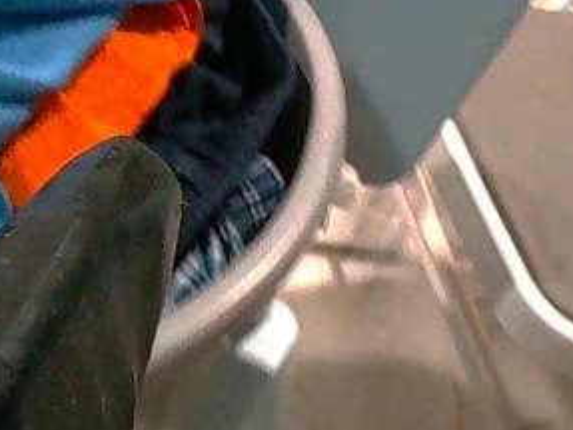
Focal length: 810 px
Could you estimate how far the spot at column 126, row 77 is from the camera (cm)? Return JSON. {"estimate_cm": 29.0}
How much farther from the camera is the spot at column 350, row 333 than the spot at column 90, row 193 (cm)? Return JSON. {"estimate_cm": 90.6}
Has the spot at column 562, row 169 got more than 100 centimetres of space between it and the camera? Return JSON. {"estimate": false}
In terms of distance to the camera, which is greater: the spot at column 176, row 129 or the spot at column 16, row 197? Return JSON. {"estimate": "spot at column 176, row 129"}
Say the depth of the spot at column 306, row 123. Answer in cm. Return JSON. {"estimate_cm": 35.5}
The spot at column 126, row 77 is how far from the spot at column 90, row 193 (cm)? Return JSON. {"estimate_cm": 21.2}
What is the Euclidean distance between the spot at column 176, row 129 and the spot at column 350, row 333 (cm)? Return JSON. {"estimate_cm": 70.1}
